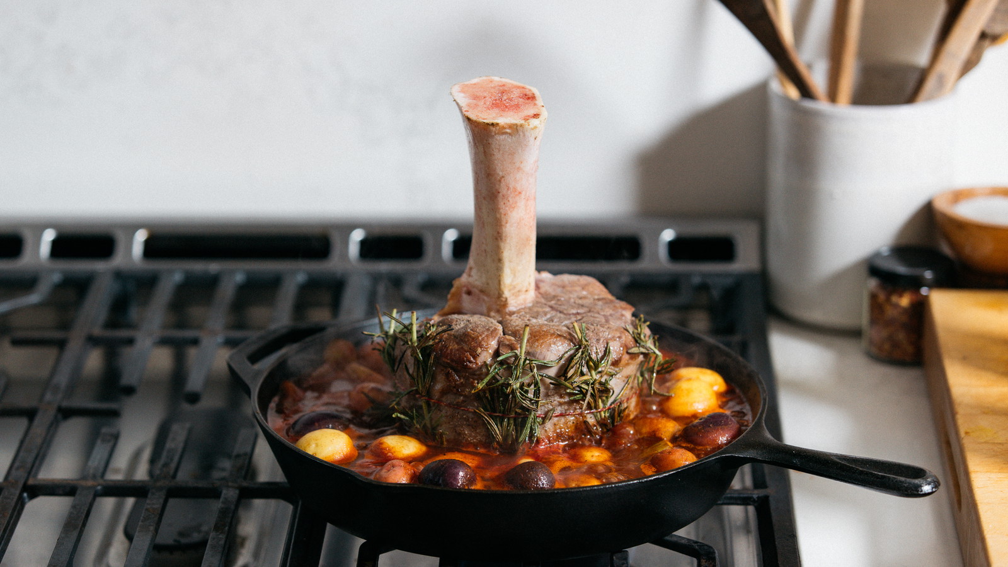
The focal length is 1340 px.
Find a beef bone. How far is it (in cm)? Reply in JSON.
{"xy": [499, 196], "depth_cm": 74.5}
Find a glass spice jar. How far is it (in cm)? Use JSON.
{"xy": [901, 300], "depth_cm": 95.4}
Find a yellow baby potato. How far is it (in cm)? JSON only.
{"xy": [329, 445], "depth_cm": 74.4}
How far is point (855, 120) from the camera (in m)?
0.932
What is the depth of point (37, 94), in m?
1.124
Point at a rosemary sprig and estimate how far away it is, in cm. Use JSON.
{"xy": [413, 365], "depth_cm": 76.1}
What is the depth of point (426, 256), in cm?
107.6
